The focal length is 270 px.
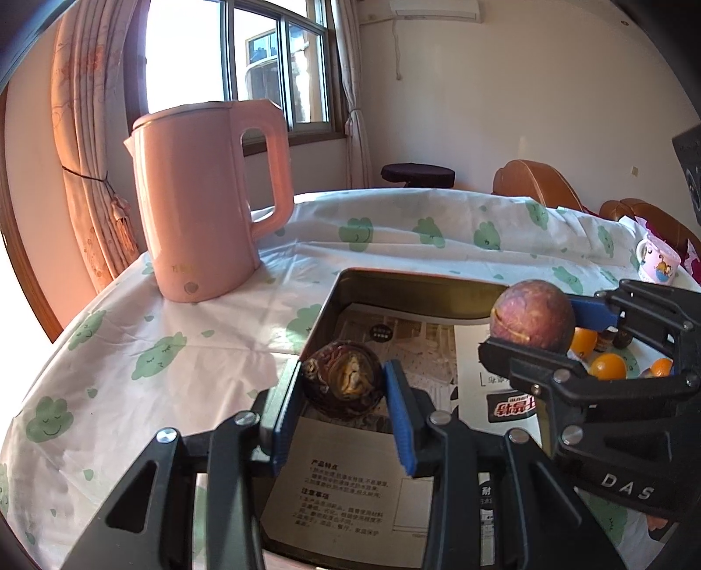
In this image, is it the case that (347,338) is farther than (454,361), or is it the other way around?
(347,338)

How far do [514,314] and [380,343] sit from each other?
11.8 cm

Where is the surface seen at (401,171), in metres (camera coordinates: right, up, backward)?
(0.441, 0.959, -1.804)

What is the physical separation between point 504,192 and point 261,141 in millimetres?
1599

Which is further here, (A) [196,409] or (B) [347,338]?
(B) [347,338]

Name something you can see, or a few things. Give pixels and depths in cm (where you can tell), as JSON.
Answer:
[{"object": "pink kettle", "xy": [206, 197], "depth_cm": 23.5}, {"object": "pink cup", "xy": [657, 260]}, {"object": "small dark wrinkled fruit", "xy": [344, 379], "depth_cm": 10.4}, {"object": "metal tin", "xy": [412, 280], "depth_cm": 20.6}]

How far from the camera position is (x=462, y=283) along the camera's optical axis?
0.640ft

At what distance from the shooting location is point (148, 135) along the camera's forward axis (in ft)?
0.56

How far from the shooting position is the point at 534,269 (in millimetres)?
290

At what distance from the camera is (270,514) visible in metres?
0.10

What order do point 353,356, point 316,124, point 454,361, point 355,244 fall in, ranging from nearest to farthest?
1. point 353,356
2. point 454,361
3. point 355,244
4. point 316,124

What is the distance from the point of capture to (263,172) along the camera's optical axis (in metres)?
1.29

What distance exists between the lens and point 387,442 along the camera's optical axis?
0.14 m

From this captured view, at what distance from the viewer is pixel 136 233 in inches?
24.79

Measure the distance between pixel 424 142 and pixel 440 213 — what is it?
86.61 inches

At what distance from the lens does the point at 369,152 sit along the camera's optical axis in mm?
2233

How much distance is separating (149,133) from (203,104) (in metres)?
0.06

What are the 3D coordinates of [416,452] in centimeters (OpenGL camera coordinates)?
(2.2, -4.5, -6.8)
